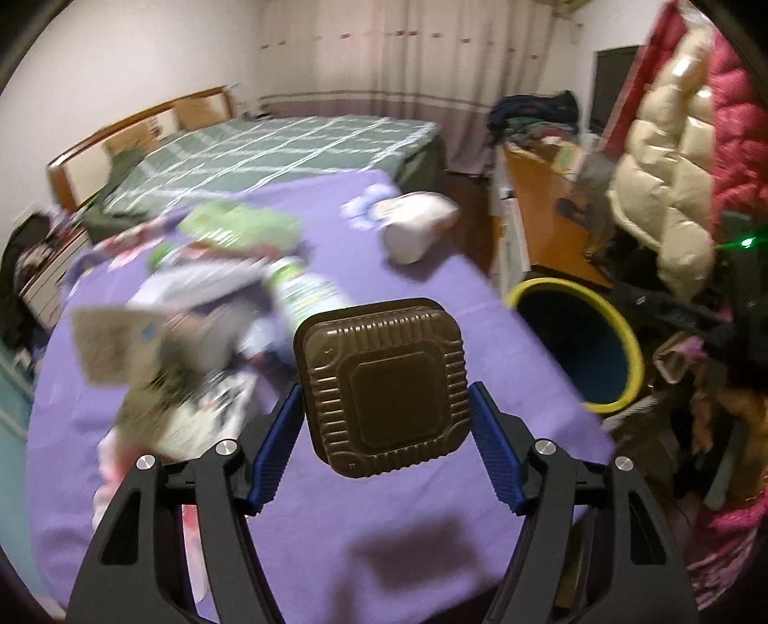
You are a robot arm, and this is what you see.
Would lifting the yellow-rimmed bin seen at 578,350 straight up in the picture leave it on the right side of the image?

yes

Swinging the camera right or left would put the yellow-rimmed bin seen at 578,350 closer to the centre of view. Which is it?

right

